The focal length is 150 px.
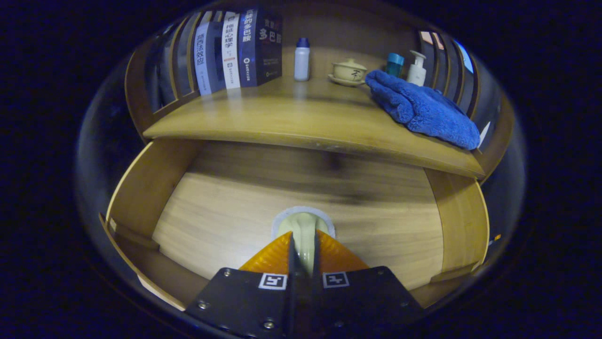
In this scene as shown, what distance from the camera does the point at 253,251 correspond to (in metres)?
0.161

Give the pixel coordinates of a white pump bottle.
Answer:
[416, 68]

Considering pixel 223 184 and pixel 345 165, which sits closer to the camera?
pixel 223 184

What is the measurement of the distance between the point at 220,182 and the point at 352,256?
0.745 feet

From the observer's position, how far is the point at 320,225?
15.3cm

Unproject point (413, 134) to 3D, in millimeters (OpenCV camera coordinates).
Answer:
(125, -55, 139)

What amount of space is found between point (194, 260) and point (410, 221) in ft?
1.073

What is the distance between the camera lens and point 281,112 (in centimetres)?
15.1

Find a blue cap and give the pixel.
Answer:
[303, 43]

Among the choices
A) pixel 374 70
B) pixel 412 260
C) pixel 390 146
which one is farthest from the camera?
pixel 374 70

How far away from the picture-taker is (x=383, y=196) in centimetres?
21.9

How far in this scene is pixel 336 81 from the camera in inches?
10.35

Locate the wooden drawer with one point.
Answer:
(146, 183)

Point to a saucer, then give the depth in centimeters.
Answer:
(346, 82), 25.7 centimeters

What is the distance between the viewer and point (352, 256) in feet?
0.309

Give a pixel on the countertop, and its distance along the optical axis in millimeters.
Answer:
(281,118), 140 millimeters

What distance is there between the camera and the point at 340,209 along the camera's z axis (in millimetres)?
204

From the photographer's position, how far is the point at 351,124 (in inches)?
5.41

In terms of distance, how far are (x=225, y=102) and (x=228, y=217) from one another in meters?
0.191

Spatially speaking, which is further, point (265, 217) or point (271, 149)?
point (271, 149)

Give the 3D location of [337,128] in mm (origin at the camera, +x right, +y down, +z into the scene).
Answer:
(29, -48, 130)

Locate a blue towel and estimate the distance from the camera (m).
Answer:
[420, 108], 0.114 m

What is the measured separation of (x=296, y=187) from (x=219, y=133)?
0.460 feet
